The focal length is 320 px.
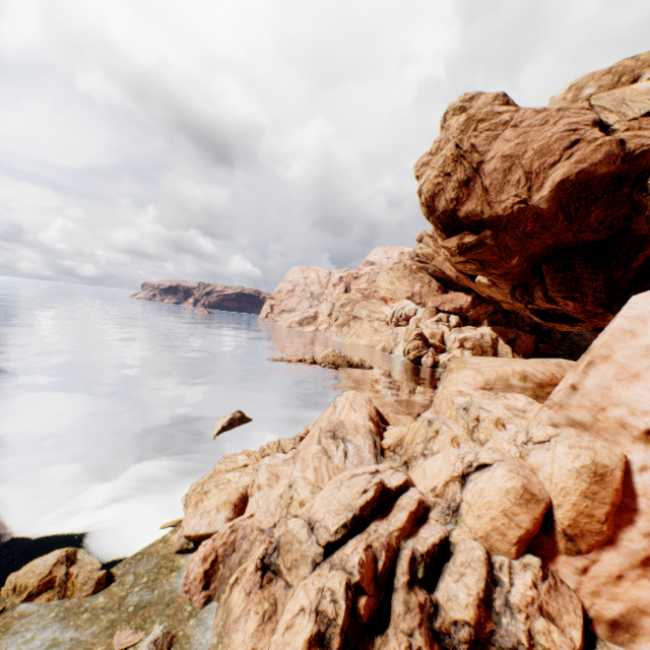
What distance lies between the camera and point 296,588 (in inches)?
278

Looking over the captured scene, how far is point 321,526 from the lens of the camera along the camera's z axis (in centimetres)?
705

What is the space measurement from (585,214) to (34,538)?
140 ft

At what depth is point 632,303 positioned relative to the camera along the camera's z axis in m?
7.58

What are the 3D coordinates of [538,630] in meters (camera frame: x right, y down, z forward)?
(3.86, 5.51, 5.87)

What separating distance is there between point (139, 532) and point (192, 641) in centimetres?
596

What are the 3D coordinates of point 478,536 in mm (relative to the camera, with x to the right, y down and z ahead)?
(3299, 4541, 6969)

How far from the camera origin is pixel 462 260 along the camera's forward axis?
42781mm

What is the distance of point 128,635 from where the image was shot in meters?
7.77

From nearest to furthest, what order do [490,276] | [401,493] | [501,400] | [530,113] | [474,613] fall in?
[474,613], [401,493], [501,400], [530,113], [490,276]

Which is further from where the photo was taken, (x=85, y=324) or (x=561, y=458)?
(x=85, y=324)

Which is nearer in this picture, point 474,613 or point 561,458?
point 474,613

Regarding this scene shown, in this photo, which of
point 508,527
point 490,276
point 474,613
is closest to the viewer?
point 474,613

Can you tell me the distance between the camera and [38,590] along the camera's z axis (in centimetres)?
909

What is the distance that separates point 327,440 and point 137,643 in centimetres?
649

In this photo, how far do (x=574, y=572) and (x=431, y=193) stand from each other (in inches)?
1533

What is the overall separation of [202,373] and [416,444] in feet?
106

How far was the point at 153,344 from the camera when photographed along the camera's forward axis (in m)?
51.4

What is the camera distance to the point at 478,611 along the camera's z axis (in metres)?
6.09

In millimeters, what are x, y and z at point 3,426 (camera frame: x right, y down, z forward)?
(-18792, 5908, 19000)

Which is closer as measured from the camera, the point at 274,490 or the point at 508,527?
the point at 508,527

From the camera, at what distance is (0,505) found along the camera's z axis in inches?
497

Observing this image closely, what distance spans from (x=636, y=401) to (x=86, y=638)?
45.4ft
